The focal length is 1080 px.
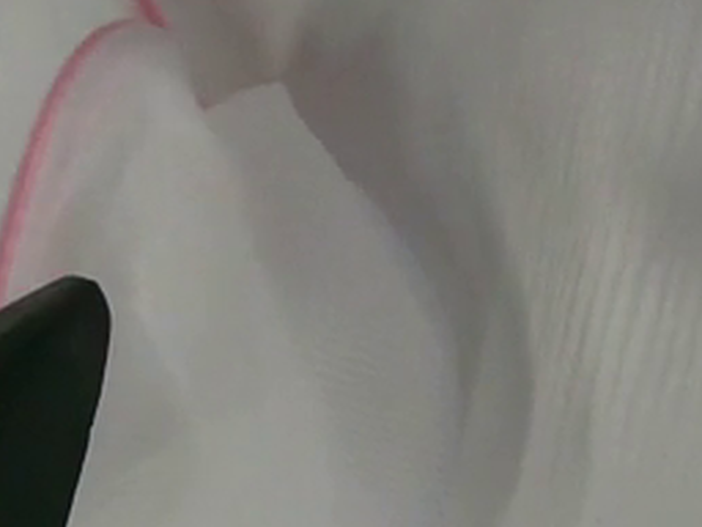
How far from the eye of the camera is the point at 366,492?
0.284 meters

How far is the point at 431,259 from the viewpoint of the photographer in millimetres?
307

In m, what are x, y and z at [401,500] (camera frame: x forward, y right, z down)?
(0.285, 0.014, 0.061)

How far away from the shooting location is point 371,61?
0.306 meters

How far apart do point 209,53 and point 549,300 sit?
5.07 inches

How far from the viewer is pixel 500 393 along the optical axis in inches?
11.96

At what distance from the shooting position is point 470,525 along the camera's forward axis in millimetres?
315

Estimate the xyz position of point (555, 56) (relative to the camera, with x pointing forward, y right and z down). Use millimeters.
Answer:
(280, 55, -55)

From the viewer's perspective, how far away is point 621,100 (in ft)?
0.900

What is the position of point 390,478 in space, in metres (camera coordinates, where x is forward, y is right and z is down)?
(0.284, 0.011, 0.055)

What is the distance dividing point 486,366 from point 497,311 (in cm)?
1.6

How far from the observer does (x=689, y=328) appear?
276 millimetres

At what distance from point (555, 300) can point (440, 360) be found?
0.117ft

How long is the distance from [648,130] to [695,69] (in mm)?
20

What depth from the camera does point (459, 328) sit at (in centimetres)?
30.7

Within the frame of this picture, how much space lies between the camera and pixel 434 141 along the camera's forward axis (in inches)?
11.83
